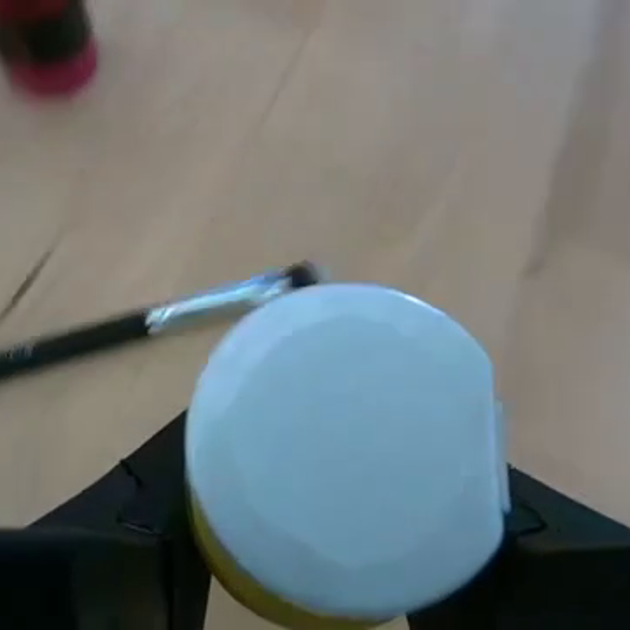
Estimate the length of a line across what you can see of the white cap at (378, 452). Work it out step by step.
Actual size ≈ 3.1 cm
Endpoints: (188, 452), (501, 452)
Size in pixels = 501 − 188 = 313 px
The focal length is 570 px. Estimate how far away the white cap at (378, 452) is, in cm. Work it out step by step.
Distance from the camera = focal length × actual size / size in pixels = 570 × 3.1 / 313 = 5.6 cm
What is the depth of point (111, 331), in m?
0.161
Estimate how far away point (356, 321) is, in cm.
6.0
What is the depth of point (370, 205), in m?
0.179
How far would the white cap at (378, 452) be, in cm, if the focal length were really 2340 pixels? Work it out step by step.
Distance from the camera = focal length × actual size / size in pixels = 2340 × 3.1 / 313 = 23.2 cm
